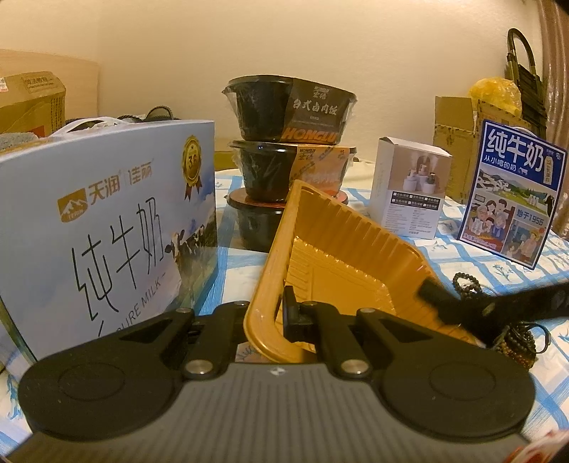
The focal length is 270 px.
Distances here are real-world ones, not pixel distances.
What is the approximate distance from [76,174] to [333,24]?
4.452 feet

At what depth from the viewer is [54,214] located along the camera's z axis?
8.0 centimetres

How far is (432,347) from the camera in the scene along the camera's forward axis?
60mm

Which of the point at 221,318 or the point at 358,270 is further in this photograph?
the point at 358,270

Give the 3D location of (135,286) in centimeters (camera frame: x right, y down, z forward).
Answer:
(-9.0, 3.9, 14.9)

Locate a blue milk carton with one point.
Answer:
(512, 199)

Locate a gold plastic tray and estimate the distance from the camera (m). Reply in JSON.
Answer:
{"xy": [338, 256], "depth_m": 0.347}

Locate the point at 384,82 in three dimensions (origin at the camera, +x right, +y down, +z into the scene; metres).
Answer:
(0.549, -0.723, 1.122)

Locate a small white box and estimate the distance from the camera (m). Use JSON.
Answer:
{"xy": [409, 189], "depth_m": 0.467}

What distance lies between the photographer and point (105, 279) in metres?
0.12

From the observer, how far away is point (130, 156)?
0.13m

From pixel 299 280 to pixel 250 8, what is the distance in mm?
1273

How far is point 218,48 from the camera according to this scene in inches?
39.71

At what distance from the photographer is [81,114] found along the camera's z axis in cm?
91.6

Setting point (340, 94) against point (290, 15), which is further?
point (290, 15)

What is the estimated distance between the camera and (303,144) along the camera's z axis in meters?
0.35

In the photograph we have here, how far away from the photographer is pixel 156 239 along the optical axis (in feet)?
0.58

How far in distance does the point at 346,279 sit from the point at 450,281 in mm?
199

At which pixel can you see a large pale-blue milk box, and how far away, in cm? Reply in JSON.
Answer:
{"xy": [107, 221], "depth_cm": 11.9}

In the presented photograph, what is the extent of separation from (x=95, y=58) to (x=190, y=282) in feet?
4.67
